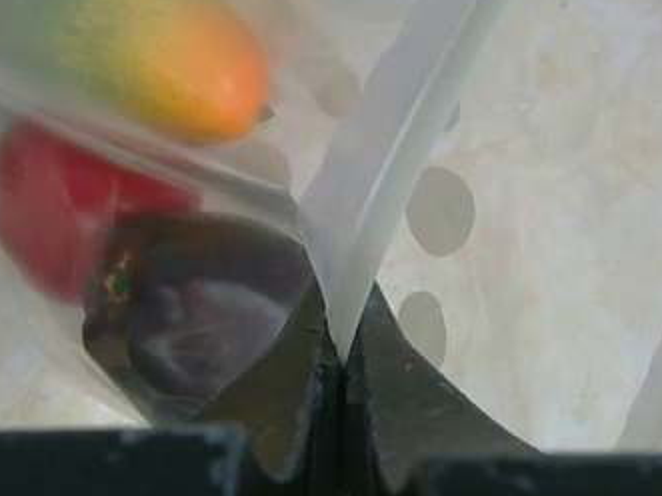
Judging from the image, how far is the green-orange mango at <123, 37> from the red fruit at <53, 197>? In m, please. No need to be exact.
about 0.06 metres
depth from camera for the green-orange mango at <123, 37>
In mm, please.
about 259 millimetres
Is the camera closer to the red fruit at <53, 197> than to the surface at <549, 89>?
yes
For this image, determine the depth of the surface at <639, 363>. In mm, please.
about 462 millimetres
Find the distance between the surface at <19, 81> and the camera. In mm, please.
about 290 millimetres
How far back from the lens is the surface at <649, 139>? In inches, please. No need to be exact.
about 18 inches
